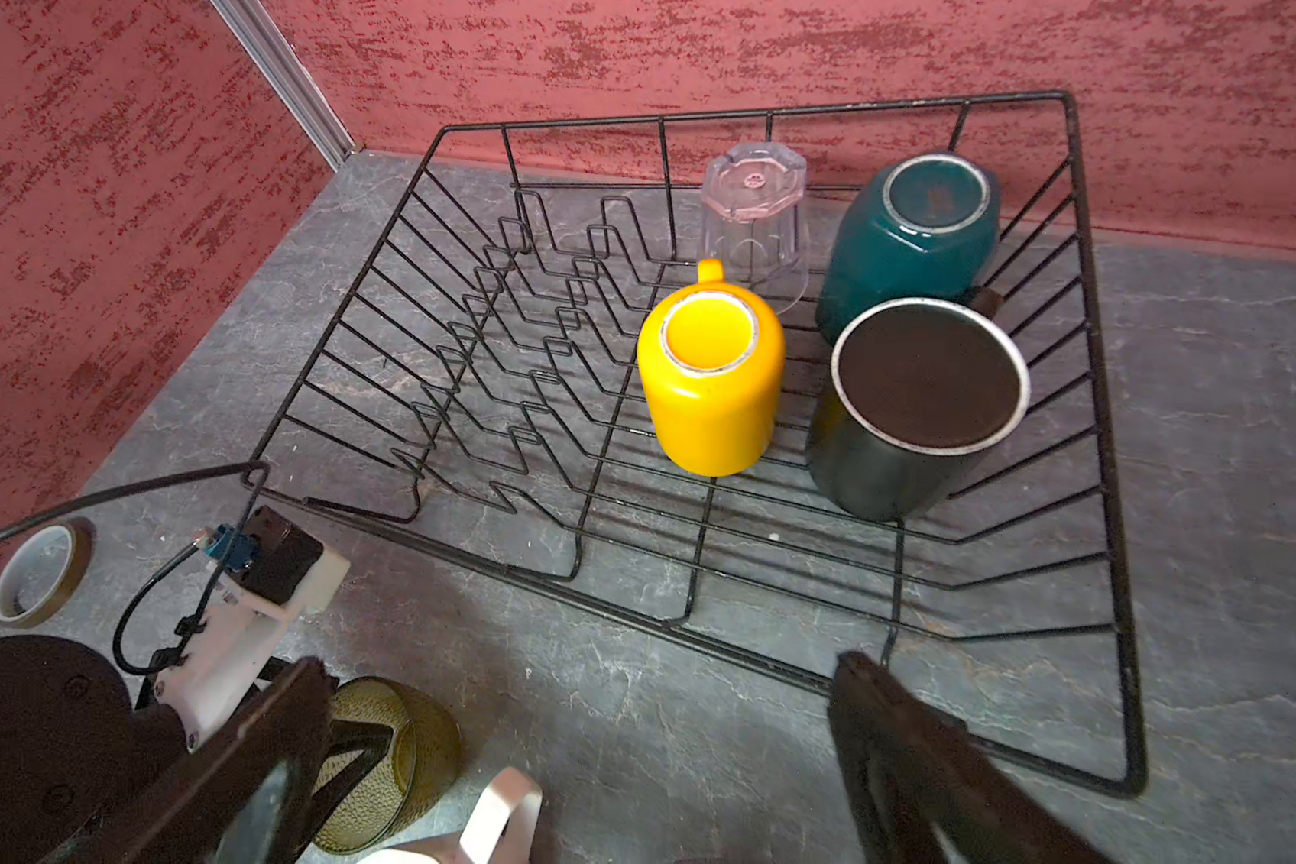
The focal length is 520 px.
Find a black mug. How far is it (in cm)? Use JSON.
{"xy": [924, 397], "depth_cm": 23.8}
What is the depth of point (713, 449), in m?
0.307
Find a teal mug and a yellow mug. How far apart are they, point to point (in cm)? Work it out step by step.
Teal mug: pixel (918, 228), depth: about 25.9 cm
Yellow mug: pixel (710, 350), depth: about 27.5 cm
Difference across the image: about 11.5 cm
Depth difference = 27.5 - 25.9 = 1.6 cm
Distance = sqrt(difference across the image^2 + depth difference^2) = sqrt(11.5^2 + 1.6^2) = 11.6 cm
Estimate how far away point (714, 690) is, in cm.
30.9
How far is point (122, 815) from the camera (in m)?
0.064
